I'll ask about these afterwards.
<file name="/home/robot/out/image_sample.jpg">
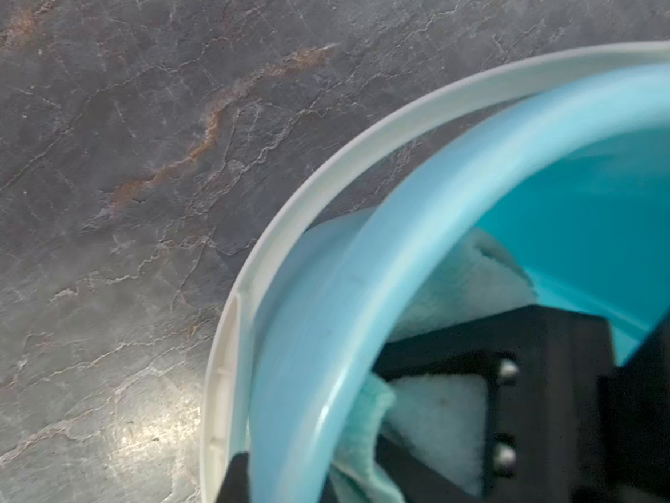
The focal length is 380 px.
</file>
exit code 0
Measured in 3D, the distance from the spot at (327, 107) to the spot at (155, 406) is 0.210 meters.
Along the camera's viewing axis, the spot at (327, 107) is 0.260 meters out.
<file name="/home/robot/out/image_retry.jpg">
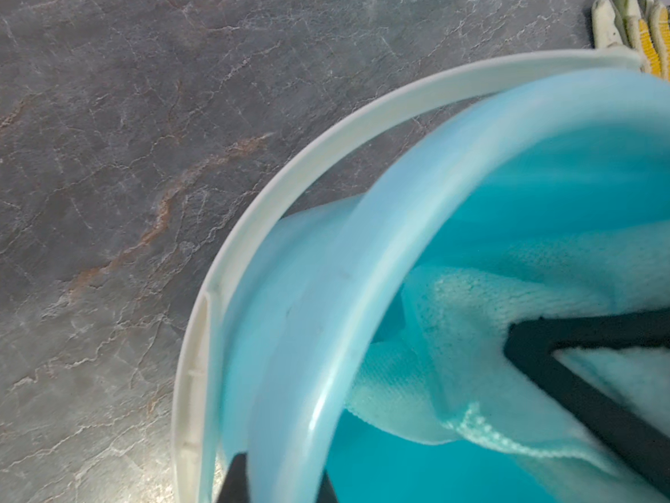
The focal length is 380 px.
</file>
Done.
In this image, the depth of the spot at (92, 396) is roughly 0.216 meters.
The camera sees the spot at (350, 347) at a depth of 0.068 meters.
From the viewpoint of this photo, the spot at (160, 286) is 0.241 meters away.
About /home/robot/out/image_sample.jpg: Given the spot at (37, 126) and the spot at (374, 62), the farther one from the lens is the spot at (374, 62).
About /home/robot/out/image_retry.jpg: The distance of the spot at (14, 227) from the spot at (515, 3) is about 0.470 meters.
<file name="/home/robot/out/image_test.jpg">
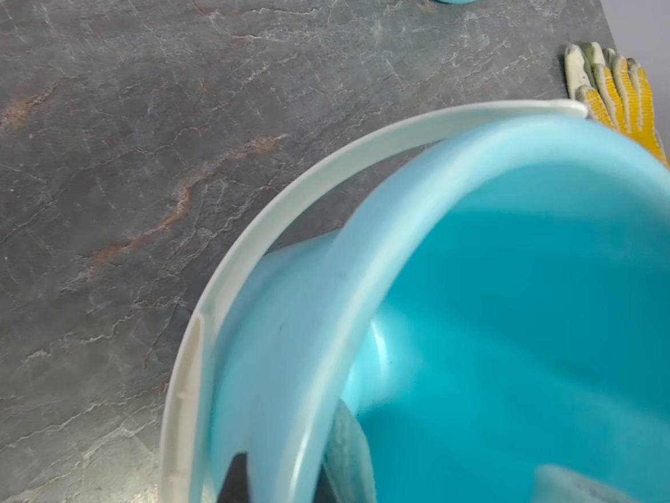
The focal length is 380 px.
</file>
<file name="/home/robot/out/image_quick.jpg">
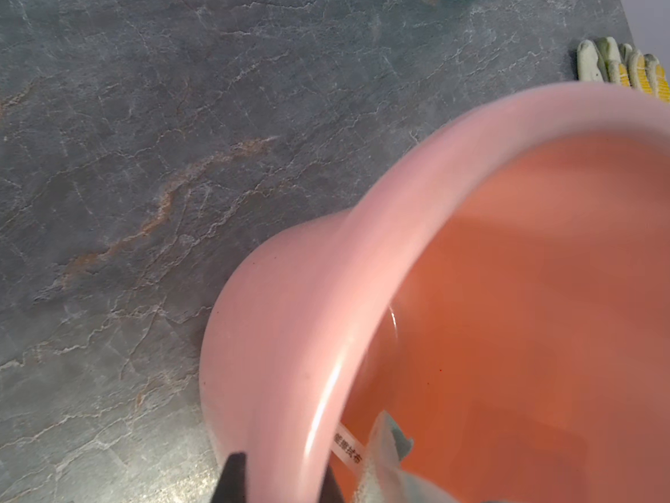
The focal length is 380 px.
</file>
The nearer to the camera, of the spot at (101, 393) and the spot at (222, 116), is the spot at (101, 393).
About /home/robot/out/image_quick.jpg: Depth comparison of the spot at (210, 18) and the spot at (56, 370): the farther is the spot at (210, 18).
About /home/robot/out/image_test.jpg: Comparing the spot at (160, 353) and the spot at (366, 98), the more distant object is the spot at (366, 98).
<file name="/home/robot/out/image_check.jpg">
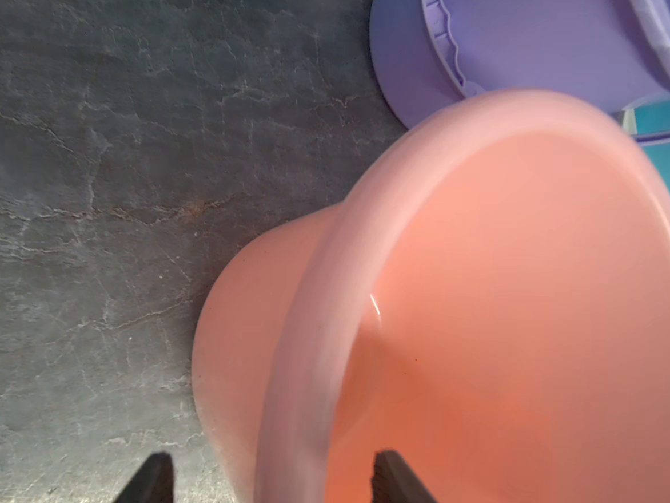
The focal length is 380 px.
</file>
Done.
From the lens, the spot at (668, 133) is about 0.260 meters away.
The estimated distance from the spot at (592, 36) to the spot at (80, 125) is 0.279 meters.
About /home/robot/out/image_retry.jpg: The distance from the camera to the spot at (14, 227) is 0.205 meters.
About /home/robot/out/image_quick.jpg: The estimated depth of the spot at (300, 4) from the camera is 0.319 meters.
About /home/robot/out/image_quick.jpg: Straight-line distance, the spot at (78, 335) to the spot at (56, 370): 0.022 meters.
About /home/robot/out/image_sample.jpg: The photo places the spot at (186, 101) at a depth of 0.223 meters.
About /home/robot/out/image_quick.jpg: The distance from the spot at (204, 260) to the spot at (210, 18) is 0.171 meters.
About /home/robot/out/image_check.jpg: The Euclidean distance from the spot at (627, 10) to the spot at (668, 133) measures 0.087 meters.
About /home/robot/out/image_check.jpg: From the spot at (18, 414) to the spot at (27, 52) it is 0.190 meters.
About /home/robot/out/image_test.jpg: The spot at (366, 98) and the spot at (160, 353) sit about 0.263 meters from each other.
